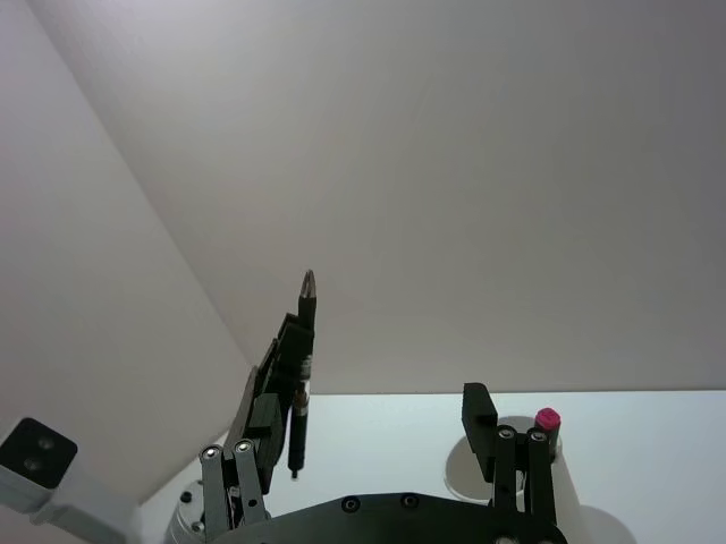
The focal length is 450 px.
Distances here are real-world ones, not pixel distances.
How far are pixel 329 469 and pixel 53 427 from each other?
0.47 m

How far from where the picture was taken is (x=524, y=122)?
41.0cm

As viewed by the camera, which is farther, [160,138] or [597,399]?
[160,138]

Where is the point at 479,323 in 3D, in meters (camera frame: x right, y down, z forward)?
(0.149, 0.065, 0.564)

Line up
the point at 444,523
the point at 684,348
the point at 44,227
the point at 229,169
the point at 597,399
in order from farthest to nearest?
the point at 44,227 → the point at 229,169 → the point at 597,399 → the point at 684,348 → the point at 444,523

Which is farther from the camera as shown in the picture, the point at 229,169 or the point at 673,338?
the point at 229,169

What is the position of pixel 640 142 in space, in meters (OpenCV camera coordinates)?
(0.230, -0.108, 0.365)

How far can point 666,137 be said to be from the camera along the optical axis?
354 millimetres

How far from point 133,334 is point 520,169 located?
0.74m

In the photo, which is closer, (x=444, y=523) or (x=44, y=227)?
(x=444, y=523)

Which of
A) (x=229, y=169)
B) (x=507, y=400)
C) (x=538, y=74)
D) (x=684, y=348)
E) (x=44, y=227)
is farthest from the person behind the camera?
(x=44, y=227)

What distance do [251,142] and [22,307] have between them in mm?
481

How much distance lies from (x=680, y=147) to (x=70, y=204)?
898 millimetres

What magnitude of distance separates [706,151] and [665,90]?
0.190 feet

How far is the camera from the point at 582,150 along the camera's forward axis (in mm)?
394

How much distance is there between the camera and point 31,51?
2.603 feet

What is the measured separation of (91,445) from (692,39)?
3.141ft

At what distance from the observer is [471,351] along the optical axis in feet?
1.96

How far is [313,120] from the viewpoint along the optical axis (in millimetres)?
550

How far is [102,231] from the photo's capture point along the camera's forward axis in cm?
82.9

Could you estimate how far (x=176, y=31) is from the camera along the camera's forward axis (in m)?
0.60

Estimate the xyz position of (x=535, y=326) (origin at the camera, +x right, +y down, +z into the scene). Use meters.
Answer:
(0.203, 0.064, 0.518)

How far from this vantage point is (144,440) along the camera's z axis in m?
0.83
